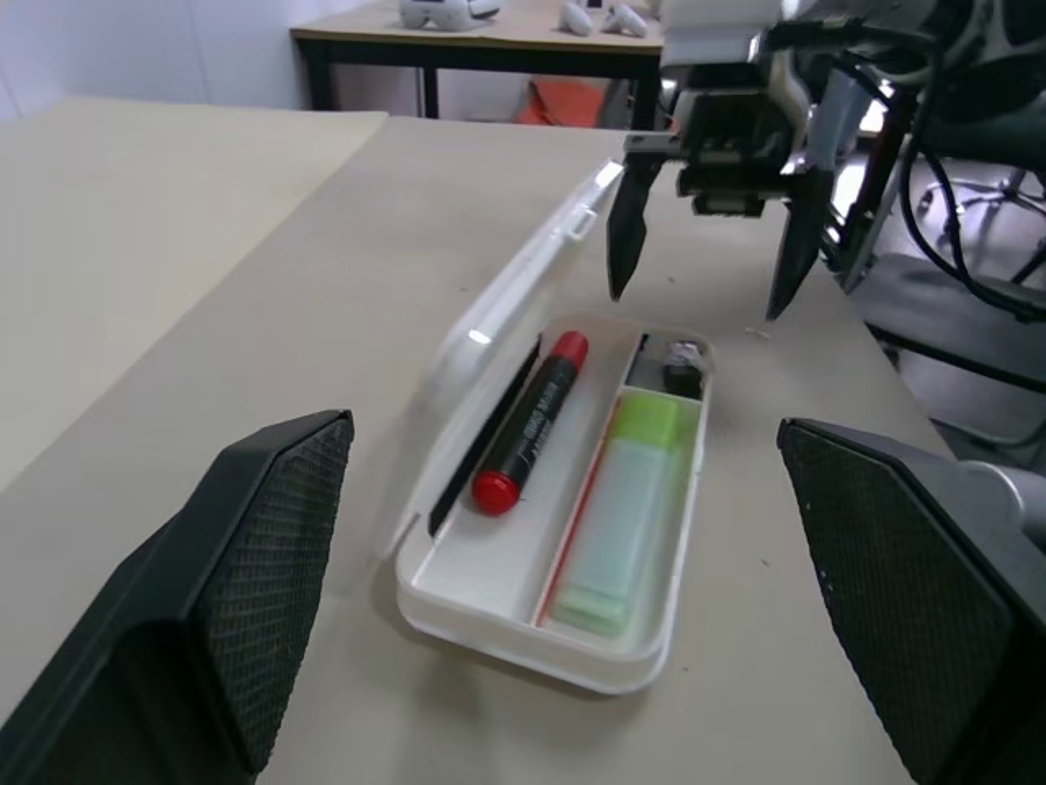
Give the 3D distance separating the lime-green highlighter at pixel x=597, y=584 and the marker at pixel x=507, y=466. Reply in plain English.
The estimated distance from the marker at pixel x=507, y=466 to the lime-green highlighter at pixel x=597, y=584 is 5.7 centimeters.

How broad is the lime-green highlighter? Reply in plain English.
Width-wise, the lime-green highlighter comes in at 2.5 centimeters.

Let me know the depth of the case. Reply in plain English.
The range from the camera to the case is 21.2 centimeters.

